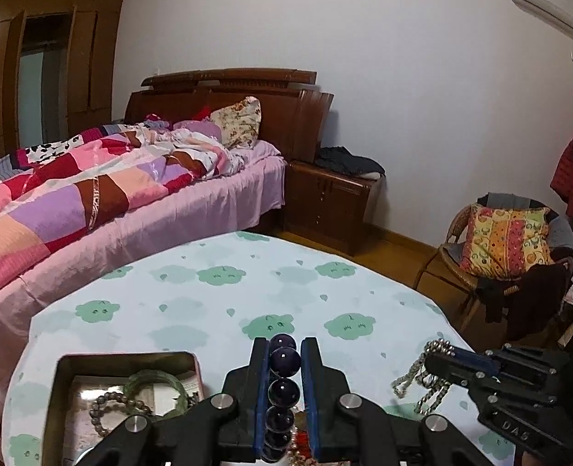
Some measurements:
[INFO] point (46,255) vs point (244,123) farther: point (244,123)
[INFO] point (407,218) distance from viewpoint: 182 cm
[INFO] front-most of point (445,250), point (370,60): point (445,250)
[INFO] point (456,402)–point (407,218) distance: 173 cm
[INFO] less depth (point (420,190) vs point (456,402)): point (456,402)
